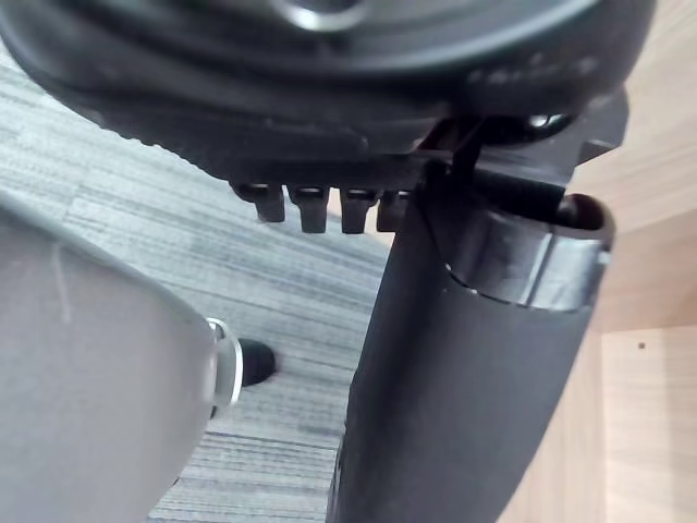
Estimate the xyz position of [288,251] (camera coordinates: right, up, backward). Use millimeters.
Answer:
(-123, 46, -545)

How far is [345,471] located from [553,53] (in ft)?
0.26

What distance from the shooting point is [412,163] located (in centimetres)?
8.5

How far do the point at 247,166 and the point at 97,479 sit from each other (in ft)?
0.33

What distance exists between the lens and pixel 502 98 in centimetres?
4.3

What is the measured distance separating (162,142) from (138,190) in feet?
1.74

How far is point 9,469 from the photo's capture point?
0.07 meters

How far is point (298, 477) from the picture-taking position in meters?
0.47

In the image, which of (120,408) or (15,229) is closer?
(15,229)

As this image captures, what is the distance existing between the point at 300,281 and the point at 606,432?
1.976 feet

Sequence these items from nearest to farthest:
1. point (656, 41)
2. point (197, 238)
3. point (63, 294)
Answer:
point (63, 294) < point (656, 41) < point (197, 238)

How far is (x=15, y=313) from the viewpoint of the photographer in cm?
6.6

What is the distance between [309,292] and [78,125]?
417mm

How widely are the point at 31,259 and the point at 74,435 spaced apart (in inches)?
1.84

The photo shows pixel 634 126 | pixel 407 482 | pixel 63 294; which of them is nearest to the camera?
pixel 407 482

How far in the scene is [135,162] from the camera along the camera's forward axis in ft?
1.62

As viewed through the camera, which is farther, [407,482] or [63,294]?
[63,294]

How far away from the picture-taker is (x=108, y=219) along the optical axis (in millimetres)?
467

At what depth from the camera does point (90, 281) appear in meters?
0.08

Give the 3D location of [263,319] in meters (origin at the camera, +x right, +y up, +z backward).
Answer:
(-0.153, -0.064, -0.505)

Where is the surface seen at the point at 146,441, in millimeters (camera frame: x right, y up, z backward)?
(-73, -55, -111)

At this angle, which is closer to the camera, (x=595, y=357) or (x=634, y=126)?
(x=634, y=126)

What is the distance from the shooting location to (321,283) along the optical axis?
1.813 feet
